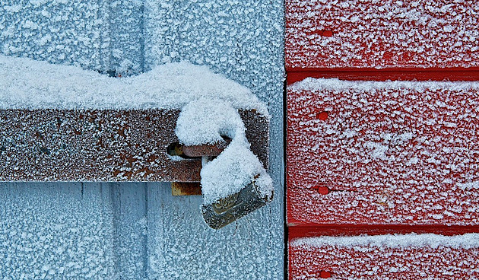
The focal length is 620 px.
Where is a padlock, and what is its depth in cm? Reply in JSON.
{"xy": [229, 167], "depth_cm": 42.0}
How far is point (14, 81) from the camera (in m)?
0.456
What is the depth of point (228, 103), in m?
0.451
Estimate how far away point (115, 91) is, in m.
0.456
